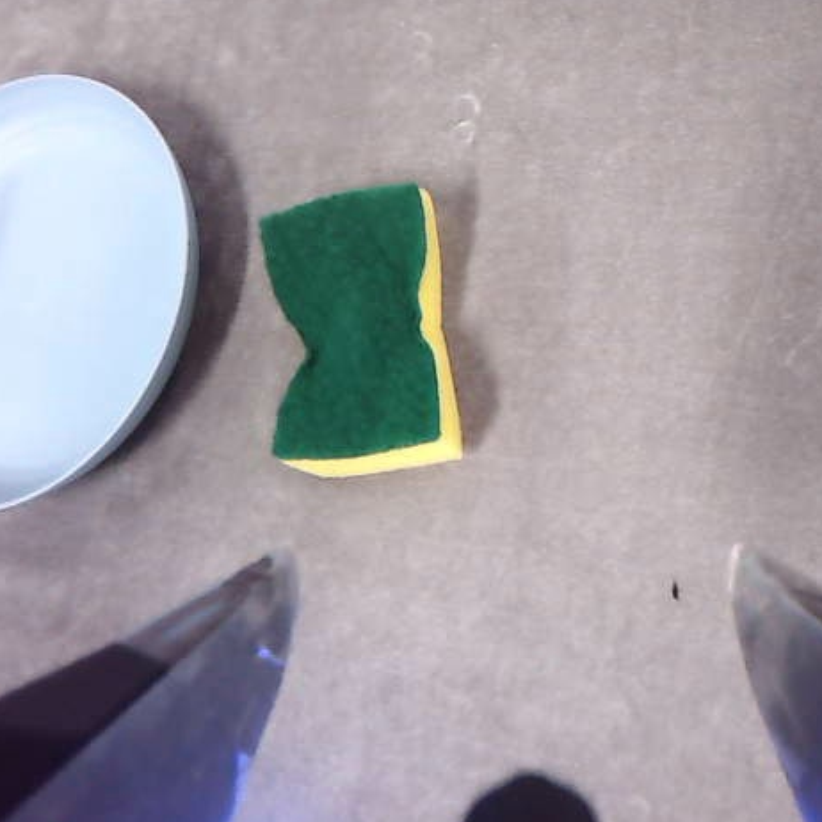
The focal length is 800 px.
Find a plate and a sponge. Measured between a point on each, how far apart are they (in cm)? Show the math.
Plate: at (66, 219), depth ≈ 37.8 cm
Sponge: at (367, 406), depth ≈ 28.0 cm
Offset in the image plane ≈ 18.2 cm
Depth offset = 37.8 − 28.0 = 9.8 cm
Total distance = √(offset in the image plane² + depth offset²) = √(18.2² + 9.8²) = 20.7 cm
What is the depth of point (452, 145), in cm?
32.8
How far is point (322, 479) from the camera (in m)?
0.321
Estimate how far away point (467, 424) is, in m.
0.306
